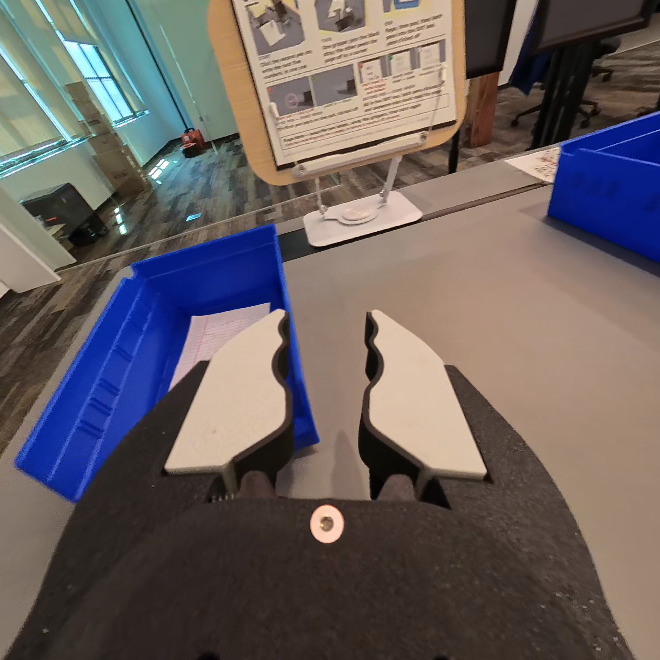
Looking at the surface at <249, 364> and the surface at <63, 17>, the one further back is the surface at <63, 17>.
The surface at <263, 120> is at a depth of 40.9 cm.
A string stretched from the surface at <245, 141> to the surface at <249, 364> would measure 45.3 cm.
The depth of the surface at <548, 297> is 33.6 cm.
